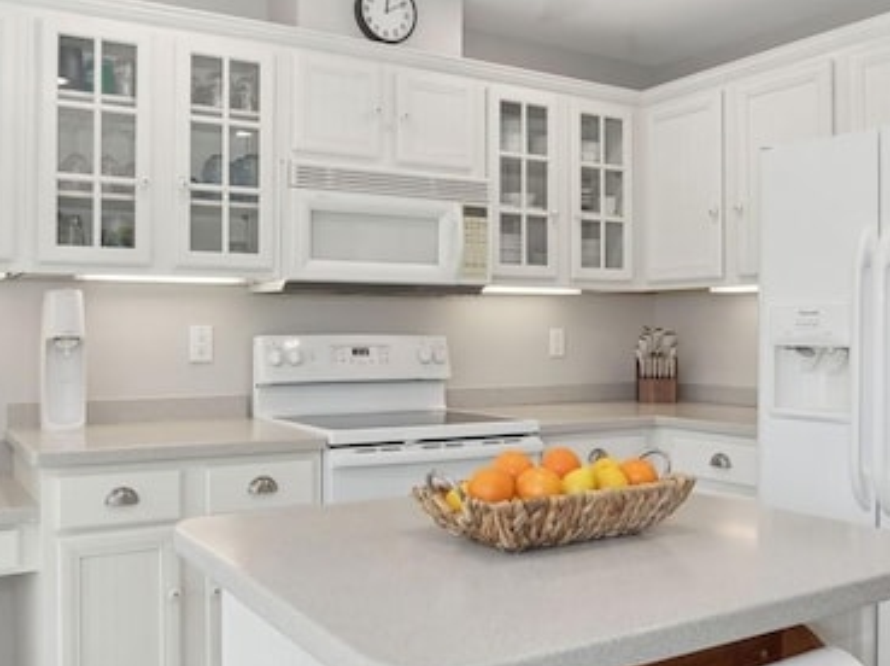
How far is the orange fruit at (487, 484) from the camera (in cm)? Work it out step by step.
Edge pixels: (465, 484), (516, 484)
Physical size ≈ 7.5 cm
Apparent size = 516 - 465 = 51 px
Focal length ≈ 960 px
Distance = focal length × physical size / apparent size = 960 × 7.5 / 51 = 141.2 cm
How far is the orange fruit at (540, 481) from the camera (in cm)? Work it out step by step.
Edge pixels: (516, 483), (562, 483)
Physical size ≈ 6.7 cm
Apparent size = 562 - 516 = 46 px
Distance = focal length × physical size / apparent size = 960 × 6.7 / 46 = 139.8 cm
